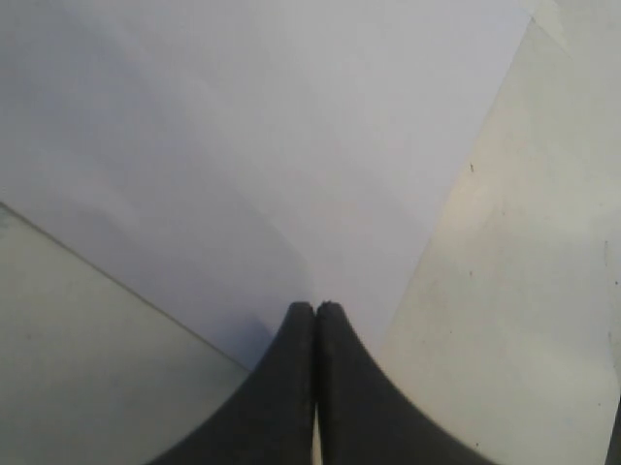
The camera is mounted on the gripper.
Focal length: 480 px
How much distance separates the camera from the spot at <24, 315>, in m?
Approx. 0.096 m

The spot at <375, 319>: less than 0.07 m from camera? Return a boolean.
False

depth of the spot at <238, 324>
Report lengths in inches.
Approx. 4.9 in

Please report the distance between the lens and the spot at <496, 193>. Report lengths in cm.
Approx. 19.5 cm

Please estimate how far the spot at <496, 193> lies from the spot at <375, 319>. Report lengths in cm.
Approx. 8.2 cm

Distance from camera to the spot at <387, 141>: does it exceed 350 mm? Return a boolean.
False

